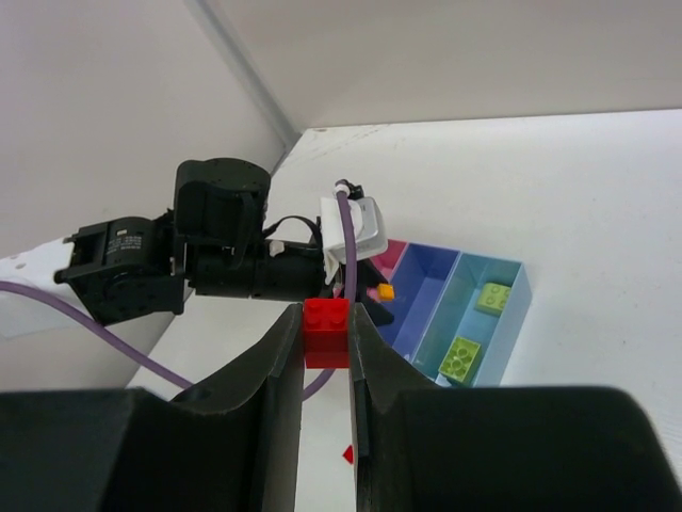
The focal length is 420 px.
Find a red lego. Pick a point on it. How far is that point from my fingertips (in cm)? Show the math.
Where the fingertips would meet: at (328, 313), depth ≈ 14.9 cm
Red lego: at (325, 315), depth ≈ 14.3 cm
Forward = object depth - fingertip depth = 14.3 - 14.9 = -0.6 cm
Right of the fingertips ≈ -0.1 cm
Down from the fingertips ≈ 0.0 cm
Total distance = √(forward² + right² + down²) = √((-0.6)² + (-0.1)² + 0.0²) = 0.6 cm
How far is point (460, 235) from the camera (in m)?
0.60
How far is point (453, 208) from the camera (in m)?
0.64
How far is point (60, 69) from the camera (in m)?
0.69
